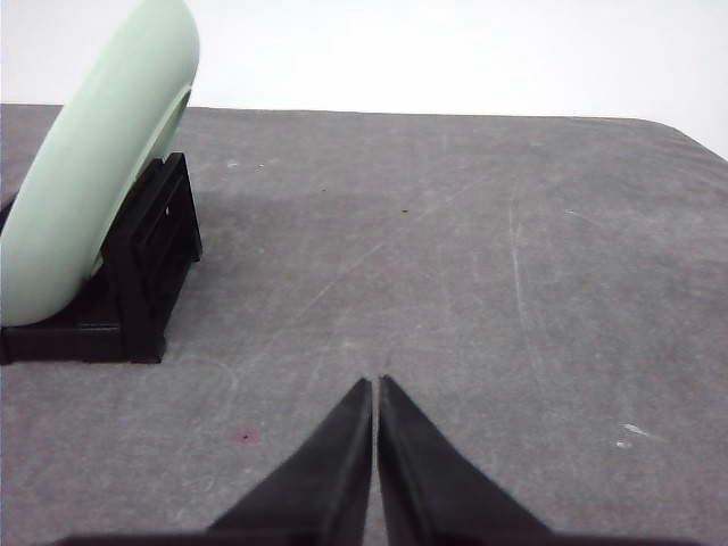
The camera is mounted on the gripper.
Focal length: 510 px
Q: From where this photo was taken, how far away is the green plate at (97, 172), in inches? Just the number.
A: 8.2
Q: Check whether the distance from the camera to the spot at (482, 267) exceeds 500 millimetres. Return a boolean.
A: False
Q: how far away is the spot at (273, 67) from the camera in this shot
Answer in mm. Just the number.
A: 655
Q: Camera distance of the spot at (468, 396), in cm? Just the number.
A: 27.6
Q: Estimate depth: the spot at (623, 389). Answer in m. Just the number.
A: 0.284
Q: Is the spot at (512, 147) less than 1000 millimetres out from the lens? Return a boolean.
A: True
